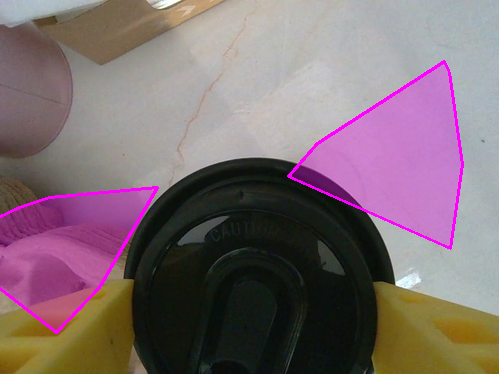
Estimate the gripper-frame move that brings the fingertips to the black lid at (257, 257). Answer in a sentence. To land the fingertips on the black lid at (257, 257), translate the gripper 1 millimetre to the right, 19 millimetres up and 4 millimetres back.
